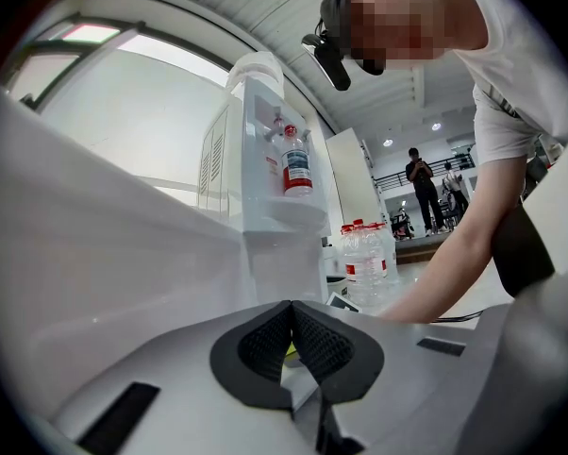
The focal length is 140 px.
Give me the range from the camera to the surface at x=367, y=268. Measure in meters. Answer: 0.68 metres.
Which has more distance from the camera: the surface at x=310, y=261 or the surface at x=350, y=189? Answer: The surface at x=350, y=189.
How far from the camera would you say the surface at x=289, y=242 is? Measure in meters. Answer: 0.28 metres.
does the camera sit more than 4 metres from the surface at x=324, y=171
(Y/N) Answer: N.
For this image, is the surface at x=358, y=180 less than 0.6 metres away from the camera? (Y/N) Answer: N.
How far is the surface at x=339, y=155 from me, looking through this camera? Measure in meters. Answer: 1.64 metres.
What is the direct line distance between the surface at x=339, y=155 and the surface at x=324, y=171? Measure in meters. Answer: 0.28 metres.
